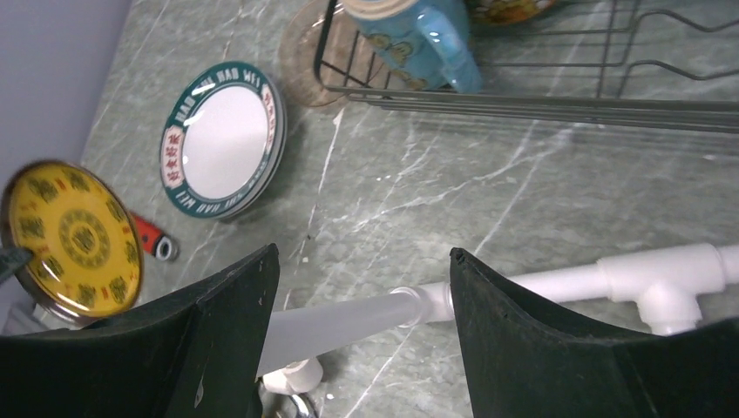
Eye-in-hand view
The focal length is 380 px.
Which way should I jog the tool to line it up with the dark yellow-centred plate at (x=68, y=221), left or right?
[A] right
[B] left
B
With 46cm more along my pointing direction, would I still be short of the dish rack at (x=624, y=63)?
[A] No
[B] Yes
A
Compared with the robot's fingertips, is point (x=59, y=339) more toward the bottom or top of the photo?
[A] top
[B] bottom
B
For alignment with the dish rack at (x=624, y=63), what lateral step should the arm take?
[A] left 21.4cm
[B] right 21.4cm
B
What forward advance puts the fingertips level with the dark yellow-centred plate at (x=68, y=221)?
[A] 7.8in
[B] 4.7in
B
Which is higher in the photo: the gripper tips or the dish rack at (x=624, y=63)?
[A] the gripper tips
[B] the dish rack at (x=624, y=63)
B
